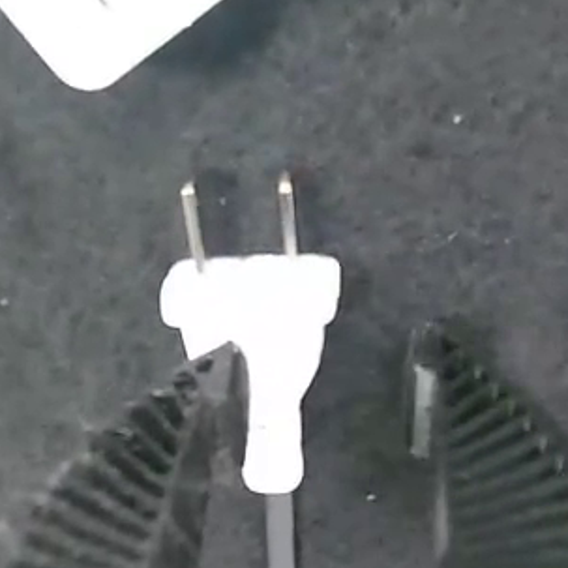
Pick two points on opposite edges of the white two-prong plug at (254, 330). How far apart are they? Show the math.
Physical span: about 2.3 cm
Opposite edges: (162, 312), (322, 344)
Span in pixels = sqrt((322 - 162)^2 + (344 - 312)^2) = 163 px
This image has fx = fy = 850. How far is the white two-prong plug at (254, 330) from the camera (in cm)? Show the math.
Depth = focal length * physical span / span in pixels = 850 * 2.3 / 163 = 12.0 cm
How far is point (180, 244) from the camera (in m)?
0.12
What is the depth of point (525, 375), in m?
0.13
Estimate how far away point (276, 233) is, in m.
0.12
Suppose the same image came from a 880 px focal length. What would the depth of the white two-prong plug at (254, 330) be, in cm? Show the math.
Depth = focal length * physical span / span in pixels = 880 * 2.3 / 163 = 12.4 cm
